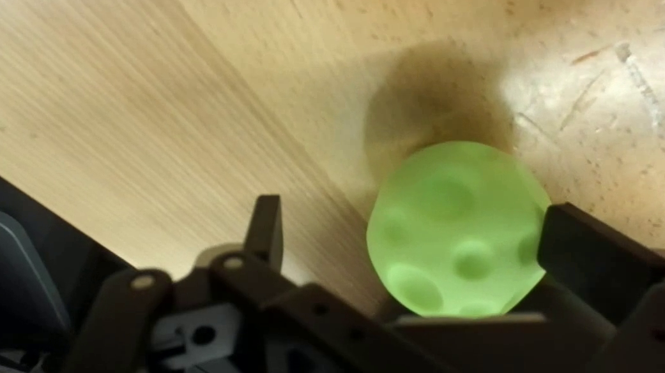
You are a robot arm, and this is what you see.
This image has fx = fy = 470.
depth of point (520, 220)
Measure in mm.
141 millimeters.
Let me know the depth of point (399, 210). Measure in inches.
Point (399, 210) sits about 5.9 inches away.
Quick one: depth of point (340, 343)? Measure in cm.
It's 7.8 centimeters away.
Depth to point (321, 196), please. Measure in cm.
That's 20.6 centimeters.
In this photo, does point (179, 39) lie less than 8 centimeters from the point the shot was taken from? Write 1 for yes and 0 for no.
0
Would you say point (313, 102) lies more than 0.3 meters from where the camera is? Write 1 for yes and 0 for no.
0
